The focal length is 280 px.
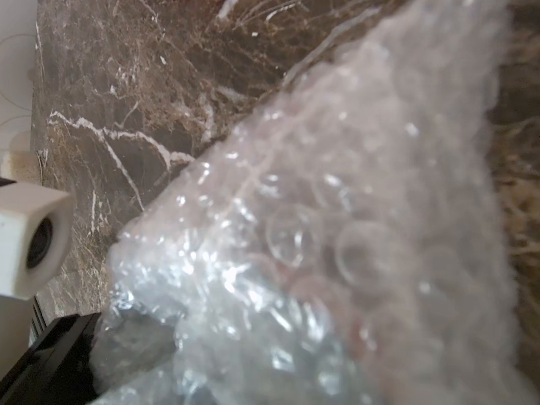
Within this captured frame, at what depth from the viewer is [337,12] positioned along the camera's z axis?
109 millimetres

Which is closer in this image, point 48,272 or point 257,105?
point 48,272

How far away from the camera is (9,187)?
0.09 meters

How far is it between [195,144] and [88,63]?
0.534 ft

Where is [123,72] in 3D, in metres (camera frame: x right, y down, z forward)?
(-0.110, -0.090, 0.197)

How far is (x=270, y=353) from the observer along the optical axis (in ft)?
0.26

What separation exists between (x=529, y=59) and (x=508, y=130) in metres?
0.02

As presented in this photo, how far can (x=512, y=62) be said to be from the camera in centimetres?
8.5

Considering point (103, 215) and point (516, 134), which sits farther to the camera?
point (103, 215)

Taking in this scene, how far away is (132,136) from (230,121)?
9.9 centimetres

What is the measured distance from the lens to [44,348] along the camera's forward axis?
123 mm

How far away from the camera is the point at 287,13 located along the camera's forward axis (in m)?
0.12

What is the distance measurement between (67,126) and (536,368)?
14.07 inches

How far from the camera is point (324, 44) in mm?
112

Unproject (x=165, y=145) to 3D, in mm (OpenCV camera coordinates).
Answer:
(-68, -34, 174)

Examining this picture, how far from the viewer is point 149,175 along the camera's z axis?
187 millimetres

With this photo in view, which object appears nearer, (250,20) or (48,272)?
(48,272)

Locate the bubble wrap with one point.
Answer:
(351, 231)
